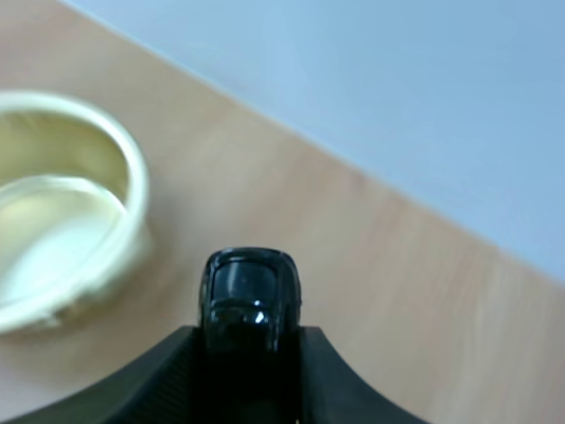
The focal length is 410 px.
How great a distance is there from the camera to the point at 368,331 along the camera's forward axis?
278 millimetres

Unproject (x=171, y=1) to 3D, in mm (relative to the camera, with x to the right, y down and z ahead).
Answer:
(-95, -179, 360)

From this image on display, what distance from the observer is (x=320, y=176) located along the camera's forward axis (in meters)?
0.35

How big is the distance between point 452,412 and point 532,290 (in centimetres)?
12.1

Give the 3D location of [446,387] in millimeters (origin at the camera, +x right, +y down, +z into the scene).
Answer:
(108, 116, 260)

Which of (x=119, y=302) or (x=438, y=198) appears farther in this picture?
(x=438, y=198)

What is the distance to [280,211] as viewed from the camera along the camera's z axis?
32.7 centimetres

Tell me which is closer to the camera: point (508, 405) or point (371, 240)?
point (508, 405)

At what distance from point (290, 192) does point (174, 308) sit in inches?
5.12

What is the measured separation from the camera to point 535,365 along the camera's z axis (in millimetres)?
274

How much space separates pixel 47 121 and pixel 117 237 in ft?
0.38

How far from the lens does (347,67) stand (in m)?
0.30

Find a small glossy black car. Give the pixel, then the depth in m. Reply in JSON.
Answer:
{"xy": [250, 323], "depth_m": 0.103}

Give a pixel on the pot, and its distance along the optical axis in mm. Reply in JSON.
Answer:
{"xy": [38, 212], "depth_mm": 305}

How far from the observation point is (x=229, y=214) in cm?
32.2

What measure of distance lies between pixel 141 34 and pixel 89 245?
9.18 inches

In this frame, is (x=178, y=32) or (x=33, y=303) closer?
(x=33, y=303)

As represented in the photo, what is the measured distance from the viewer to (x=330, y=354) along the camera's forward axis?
0.10 metres

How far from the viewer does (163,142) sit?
35.6 cm
